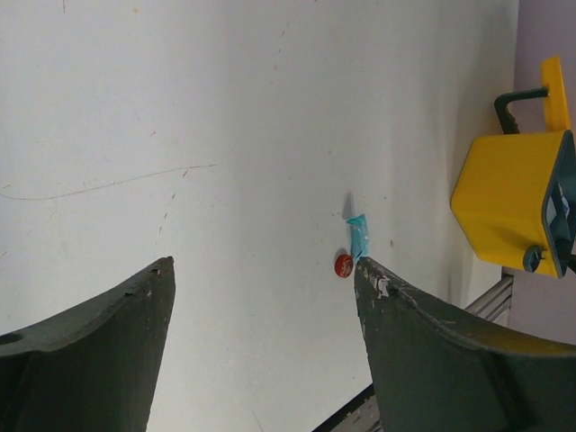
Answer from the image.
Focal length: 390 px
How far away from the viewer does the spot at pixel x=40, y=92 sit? 0.216m
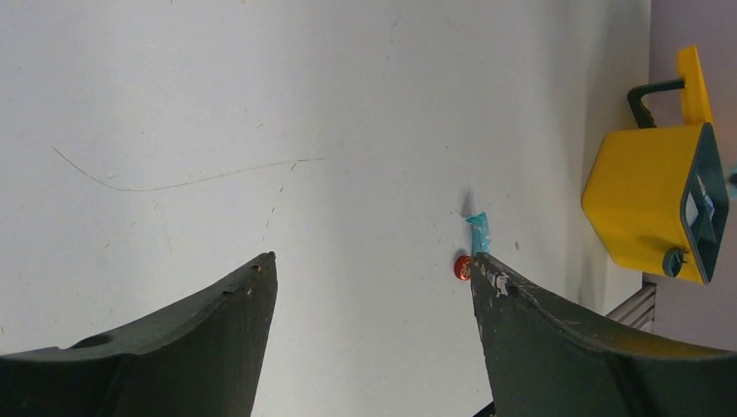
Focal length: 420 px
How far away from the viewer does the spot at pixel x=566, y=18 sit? 0.538m
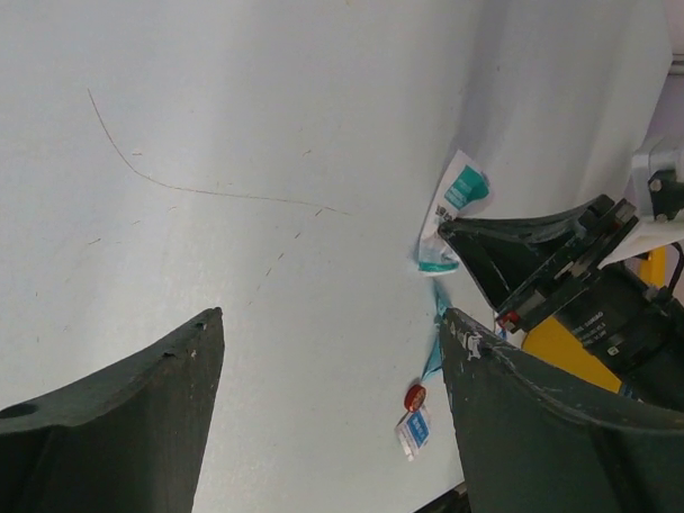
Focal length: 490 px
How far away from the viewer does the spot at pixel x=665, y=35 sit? 0.737m
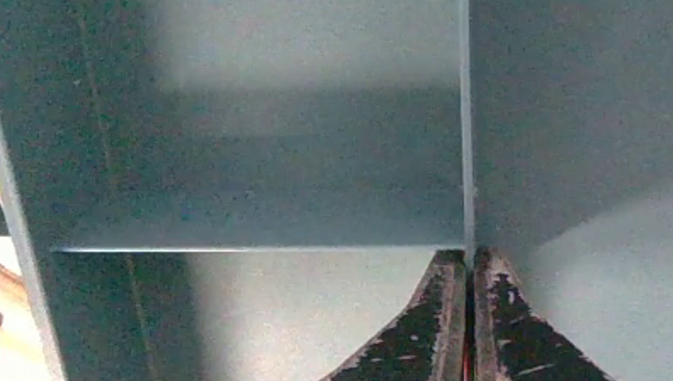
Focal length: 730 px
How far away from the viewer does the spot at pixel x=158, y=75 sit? 0.155m
